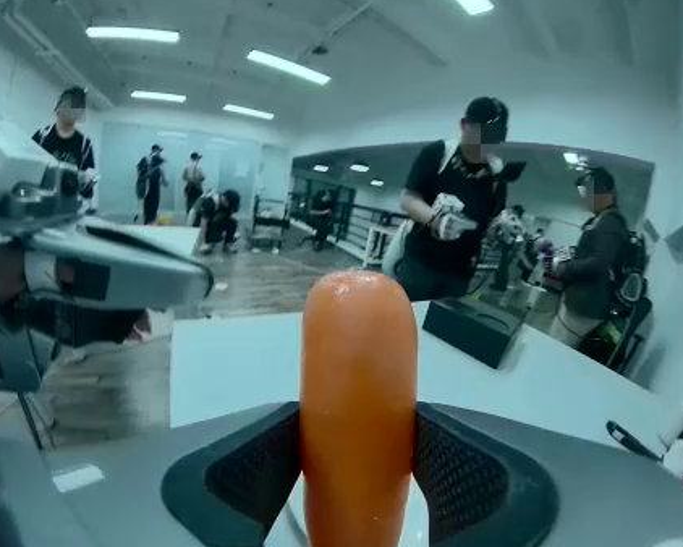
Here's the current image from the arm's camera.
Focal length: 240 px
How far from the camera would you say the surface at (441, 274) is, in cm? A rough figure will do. The surface at (441, 274) sits about 105 centimeters away.
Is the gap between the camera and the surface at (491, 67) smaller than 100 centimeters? No.
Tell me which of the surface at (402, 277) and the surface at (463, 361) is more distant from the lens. The surface at (402, 277), by depth.
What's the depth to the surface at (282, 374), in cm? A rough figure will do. The camera is 35 centimeters from the surface at (282, 374).
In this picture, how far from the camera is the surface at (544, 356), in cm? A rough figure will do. Looks like 51 centimeters.
